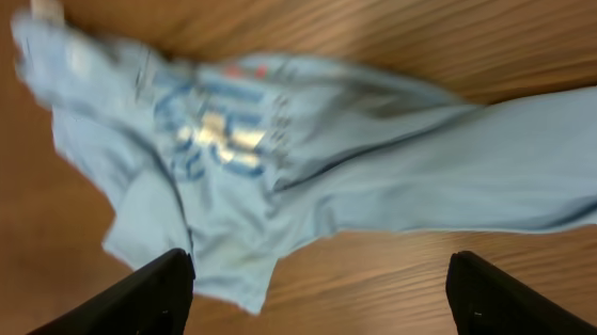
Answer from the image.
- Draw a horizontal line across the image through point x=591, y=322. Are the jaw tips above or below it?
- The jaw tips appear above point x=591, y=322 in the image.
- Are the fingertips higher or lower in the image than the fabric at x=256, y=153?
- In the image, the fingertips appear lower than the fabric at x=256, y=153.
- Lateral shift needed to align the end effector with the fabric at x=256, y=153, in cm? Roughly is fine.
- Maybe 6 cm left.
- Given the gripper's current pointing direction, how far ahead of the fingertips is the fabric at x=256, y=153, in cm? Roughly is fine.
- 21 cm or so.
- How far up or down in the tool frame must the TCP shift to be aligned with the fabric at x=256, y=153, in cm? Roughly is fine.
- The gripper should go 7 cm down.
